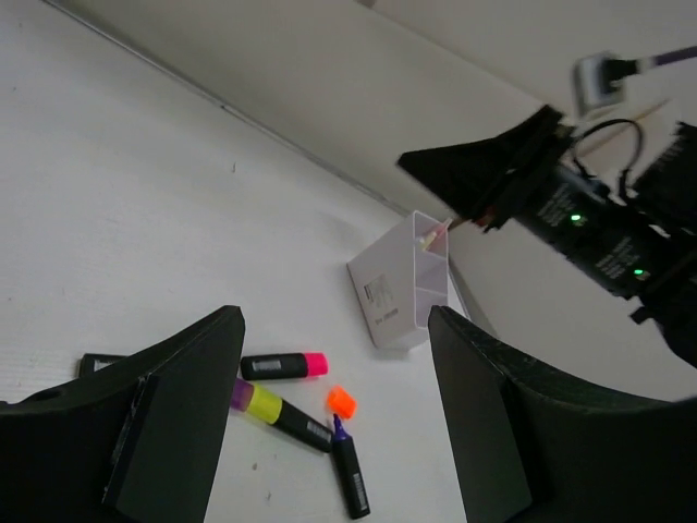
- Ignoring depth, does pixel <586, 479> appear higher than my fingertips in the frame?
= No.
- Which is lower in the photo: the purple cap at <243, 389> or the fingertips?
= The purple cap at <243, 389>.
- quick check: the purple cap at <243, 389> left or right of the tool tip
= left
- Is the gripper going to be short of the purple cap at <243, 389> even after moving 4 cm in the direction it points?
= Yes.
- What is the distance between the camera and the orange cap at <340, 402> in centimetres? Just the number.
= 46.2
